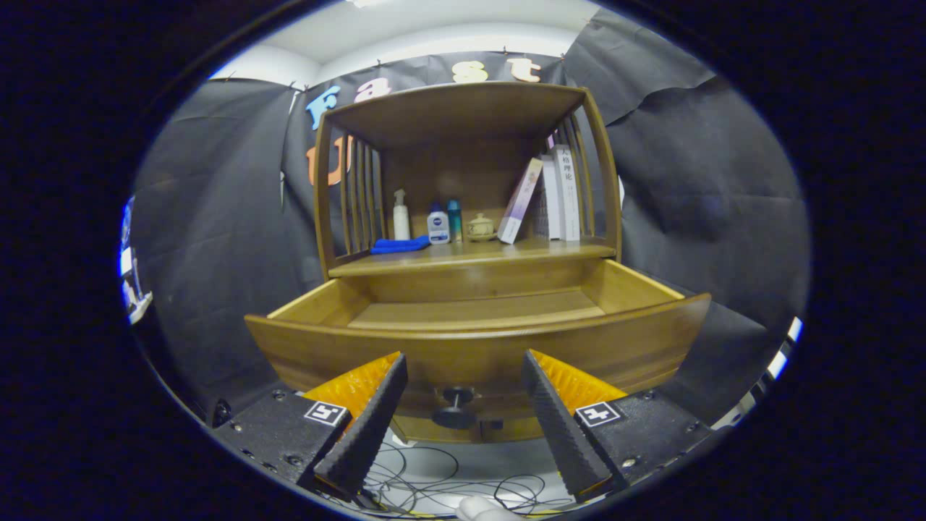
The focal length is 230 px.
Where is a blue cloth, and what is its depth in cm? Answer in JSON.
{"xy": [387, 247], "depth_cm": 61.4}
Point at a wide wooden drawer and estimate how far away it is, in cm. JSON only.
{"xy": [580, 310], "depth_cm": 40.4}
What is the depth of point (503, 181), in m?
0.711
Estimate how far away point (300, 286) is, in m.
1.102
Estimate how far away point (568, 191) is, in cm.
50.0
